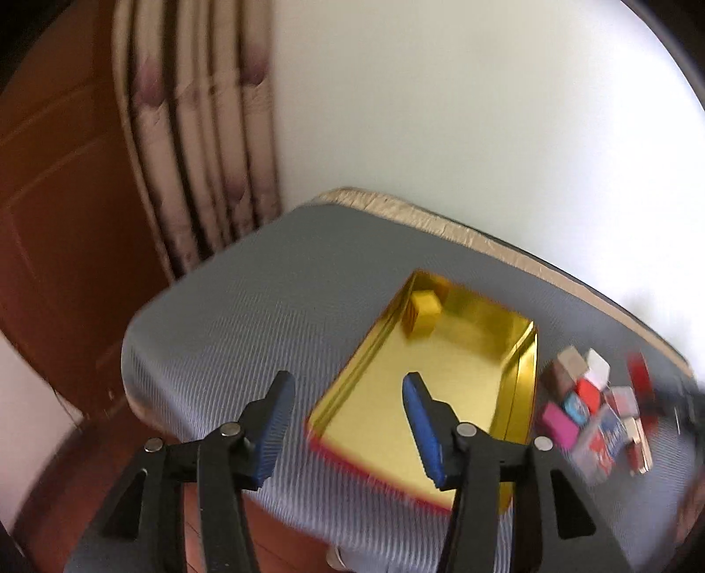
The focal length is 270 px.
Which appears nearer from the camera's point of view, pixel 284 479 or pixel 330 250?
pixel 284 479

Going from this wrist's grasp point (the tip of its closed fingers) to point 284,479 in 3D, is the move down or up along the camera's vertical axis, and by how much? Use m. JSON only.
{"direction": "down", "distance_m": 0.129}

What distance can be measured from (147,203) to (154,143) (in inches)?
6.33

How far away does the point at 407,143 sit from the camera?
0.531 metres

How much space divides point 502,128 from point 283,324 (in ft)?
1.808

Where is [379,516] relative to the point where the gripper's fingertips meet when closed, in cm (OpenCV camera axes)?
(3.1, 15.6, 5.5)

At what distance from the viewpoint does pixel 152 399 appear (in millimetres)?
338

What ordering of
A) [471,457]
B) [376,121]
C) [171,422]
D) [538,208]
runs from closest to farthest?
[471,457] < [171,422] < [538,208] < [376,121]

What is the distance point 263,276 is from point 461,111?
1.674ft

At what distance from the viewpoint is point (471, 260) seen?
1.520 feet

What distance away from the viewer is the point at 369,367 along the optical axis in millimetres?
302

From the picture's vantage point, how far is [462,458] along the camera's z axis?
65 millimetres

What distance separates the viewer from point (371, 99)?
0.500 m

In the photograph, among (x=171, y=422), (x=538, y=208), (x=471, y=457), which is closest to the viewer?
(x=471, y=457)

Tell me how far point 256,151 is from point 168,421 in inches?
28.60

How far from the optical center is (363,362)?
298 mm

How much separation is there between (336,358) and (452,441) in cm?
24.2

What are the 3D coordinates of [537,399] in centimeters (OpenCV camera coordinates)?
(24.6, 12.3, 26.5)

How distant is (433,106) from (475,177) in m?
0.183

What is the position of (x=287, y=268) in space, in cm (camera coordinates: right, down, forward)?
(-8.9, -5.5, 42.0)

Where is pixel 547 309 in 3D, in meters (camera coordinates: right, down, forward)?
(0.358, 0.010, 0.380)

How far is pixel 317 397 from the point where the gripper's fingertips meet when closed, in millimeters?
158

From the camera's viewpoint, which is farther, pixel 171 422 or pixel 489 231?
pixel 489 231

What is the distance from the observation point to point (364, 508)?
192 millimetres

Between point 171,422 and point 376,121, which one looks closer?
point 171,422

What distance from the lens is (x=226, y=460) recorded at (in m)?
0.060

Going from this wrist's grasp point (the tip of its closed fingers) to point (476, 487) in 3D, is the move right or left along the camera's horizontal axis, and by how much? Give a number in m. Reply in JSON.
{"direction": "right", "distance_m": 0.033}
